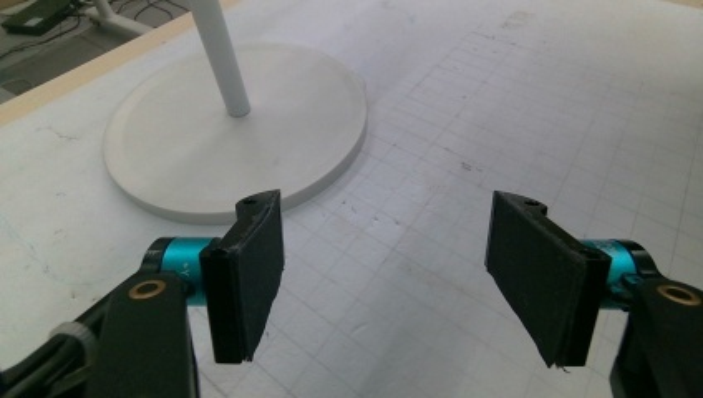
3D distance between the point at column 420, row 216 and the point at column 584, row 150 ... 146 millimetres
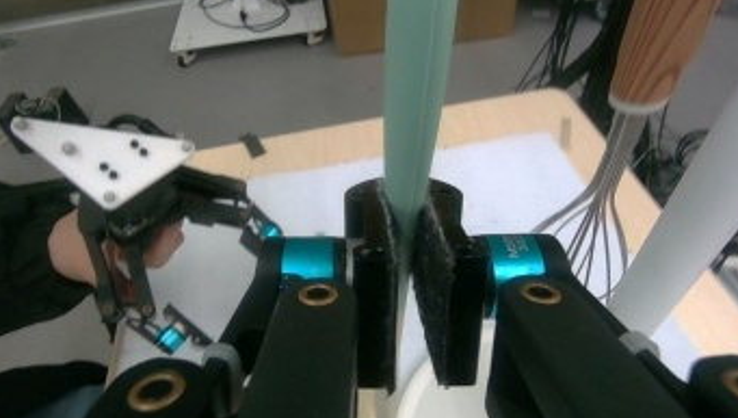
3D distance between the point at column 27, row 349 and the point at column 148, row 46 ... 1444 millimetres
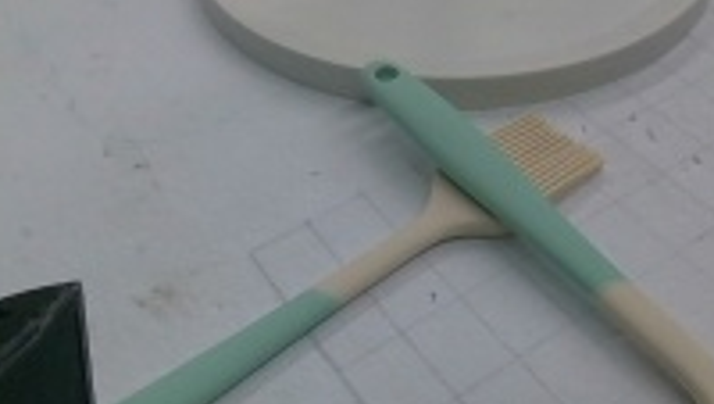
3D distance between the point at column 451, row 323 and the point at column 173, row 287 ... 77 millimetres
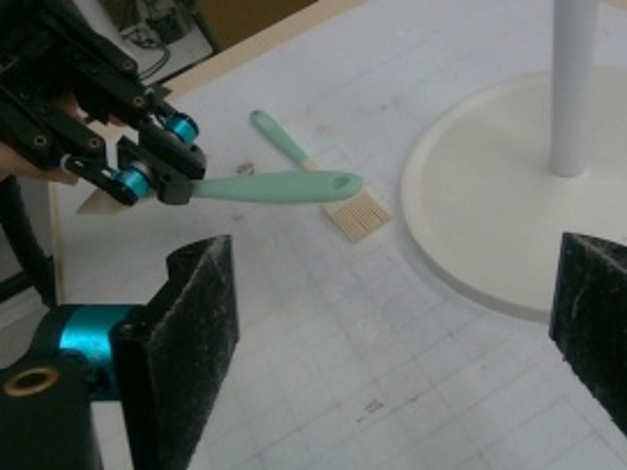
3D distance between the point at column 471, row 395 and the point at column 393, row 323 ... 59 millimetres
